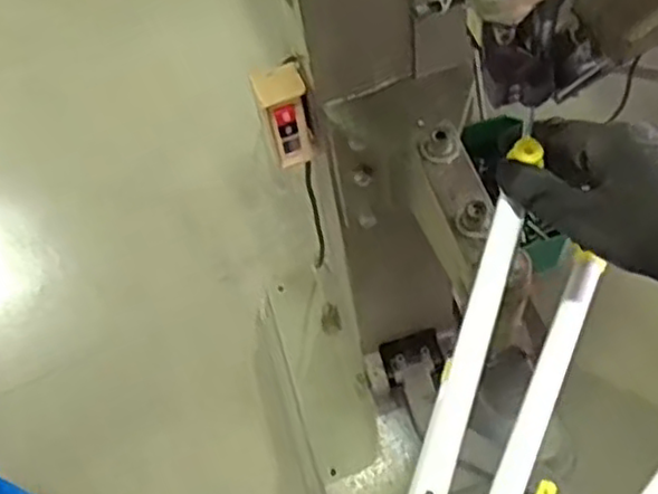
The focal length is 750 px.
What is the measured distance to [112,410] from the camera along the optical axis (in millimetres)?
1680

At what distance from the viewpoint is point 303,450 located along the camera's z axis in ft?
4.554

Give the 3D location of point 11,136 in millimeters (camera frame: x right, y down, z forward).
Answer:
(-820, -285, 1965)

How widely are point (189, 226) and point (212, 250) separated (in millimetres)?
81

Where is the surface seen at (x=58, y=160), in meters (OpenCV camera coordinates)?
(-0.674, -0.216, 1.890)

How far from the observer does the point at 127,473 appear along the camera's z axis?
1.598 m

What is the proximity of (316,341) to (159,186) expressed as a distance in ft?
2.004

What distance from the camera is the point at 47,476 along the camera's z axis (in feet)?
5.194

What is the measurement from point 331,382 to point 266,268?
442 mm

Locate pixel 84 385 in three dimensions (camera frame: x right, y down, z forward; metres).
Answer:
(-0.546, 0.308, 1.689)

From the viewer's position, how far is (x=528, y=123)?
41.3 centimetres

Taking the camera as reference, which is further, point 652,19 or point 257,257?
point 257,257

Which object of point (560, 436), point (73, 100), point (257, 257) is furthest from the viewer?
point (73, 100)

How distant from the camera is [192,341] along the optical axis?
1.741 metres

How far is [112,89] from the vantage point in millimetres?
1957

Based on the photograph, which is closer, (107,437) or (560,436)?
(560,436)

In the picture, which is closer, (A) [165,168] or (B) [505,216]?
(B) [505,216]

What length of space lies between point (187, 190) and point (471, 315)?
1460 millimetres

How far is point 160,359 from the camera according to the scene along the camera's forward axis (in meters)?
1.731

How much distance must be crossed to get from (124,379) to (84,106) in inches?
28.46

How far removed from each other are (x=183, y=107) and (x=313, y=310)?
0.690 m

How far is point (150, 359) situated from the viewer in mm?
1730

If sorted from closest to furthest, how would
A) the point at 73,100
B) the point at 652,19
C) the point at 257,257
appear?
the point at 652,19
the point at 257,257
the point at 73,100
